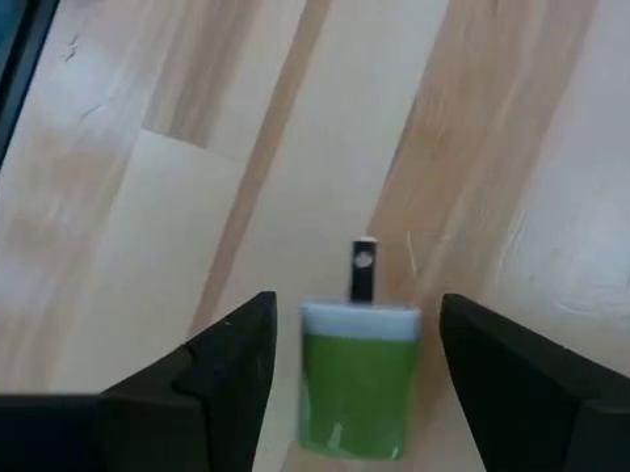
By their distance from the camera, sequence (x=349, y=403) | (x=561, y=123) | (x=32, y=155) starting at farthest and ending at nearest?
(x=32, y=155)
(x=561, y=123)
(x=349, y=403)

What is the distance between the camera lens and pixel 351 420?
0.314ft

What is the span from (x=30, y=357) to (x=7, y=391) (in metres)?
0.02

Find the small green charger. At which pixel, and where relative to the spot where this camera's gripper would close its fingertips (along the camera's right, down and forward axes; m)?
(356,374), offset (-0.002, 0.012, -0.013)

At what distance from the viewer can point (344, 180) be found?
0.428 feet

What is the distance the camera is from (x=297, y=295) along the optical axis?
13.1 cm

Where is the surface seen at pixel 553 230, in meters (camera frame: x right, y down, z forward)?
(0.065, -0.002, 0.115)

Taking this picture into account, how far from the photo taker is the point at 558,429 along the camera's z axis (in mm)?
62

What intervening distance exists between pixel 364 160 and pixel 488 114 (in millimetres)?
38

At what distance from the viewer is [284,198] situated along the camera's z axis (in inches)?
5.31

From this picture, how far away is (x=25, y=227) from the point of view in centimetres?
15.9

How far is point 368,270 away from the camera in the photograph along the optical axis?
124mm

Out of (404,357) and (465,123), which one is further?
(465,123)

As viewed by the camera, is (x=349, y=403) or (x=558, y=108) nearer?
(x=349, y=403)

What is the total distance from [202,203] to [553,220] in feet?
0.35

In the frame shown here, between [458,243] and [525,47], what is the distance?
0.06 metres

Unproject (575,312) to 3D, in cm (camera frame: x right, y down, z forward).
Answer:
(6.9, 2.0, 11.2)

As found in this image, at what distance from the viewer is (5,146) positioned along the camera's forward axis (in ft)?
0.54
